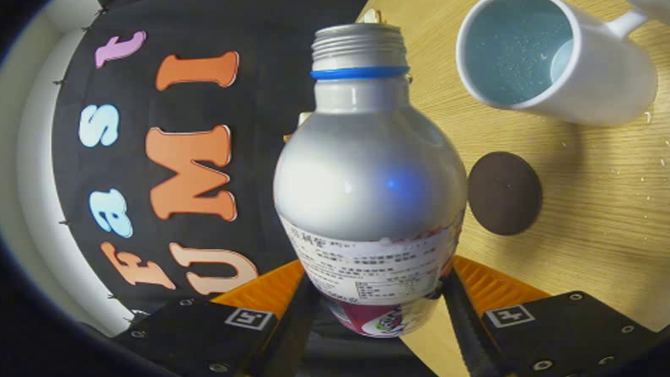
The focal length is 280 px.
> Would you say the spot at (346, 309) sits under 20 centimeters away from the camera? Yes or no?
yes
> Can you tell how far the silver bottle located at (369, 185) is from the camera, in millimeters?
About 72 millimeters from the camera.
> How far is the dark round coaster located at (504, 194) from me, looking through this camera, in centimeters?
Around 17.5 centimeters.
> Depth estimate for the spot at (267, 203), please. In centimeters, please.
The depth is 73.2 centimeters.
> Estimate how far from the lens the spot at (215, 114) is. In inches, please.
Close to 25.6 inches.
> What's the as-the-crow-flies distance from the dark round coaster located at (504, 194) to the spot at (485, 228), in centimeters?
~4.1 centimeters
